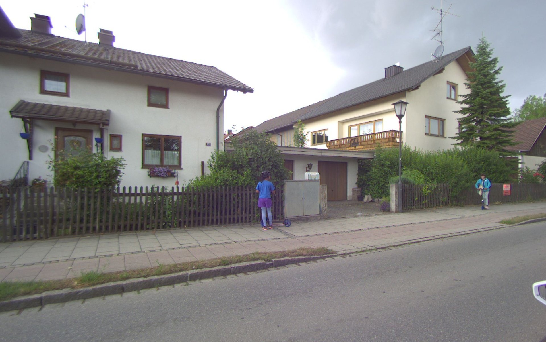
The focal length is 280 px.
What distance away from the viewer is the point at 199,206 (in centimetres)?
781

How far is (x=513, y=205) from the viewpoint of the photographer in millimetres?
13404

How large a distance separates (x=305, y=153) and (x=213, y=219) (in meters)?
8.34

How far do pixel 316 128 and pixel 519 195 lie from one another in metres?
15.4

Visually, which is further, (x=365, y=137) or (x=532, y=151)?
(x=532, y=151)

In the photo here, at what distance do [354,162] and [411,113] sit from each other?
543 cm

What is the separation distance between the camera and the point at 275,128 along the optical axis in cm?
3282

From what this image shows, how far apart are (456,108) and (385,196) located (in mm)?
9709

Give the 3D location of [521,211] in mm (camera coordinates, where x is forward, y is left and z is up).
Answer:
(10636, -9355, -1406)

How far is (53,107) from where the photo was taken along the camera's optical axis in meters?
8.86

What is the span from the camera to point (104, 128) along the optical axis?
9.97 m

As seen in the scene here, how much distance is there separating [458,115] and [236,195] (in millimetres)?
21370

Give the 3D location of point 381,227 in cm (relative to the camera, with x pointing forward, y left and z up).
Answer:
(794, -301, -147)

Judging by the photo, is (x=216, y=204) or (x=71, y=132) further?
(x=71, y=132)

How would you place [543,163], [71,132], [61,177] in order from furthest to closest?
[543,163]
[71,132]
[61,177]

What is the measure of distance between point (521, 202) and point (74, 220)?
784 inches

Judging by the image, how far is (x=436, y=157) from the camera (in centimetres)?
1345

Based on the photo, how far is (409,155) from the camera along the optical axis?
14.9 m

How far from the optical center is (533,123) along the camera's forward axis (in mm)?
35940

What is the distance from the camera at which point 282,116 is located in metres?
36.7

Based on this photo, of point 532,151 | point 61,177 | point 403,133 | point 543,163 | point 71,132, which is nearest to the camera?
point 61,177

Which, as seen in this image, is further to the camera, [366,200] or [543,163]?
[543,163]

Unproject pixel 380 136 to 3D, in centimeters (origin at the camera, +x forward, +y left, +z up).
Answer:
(1877, -710, 236)
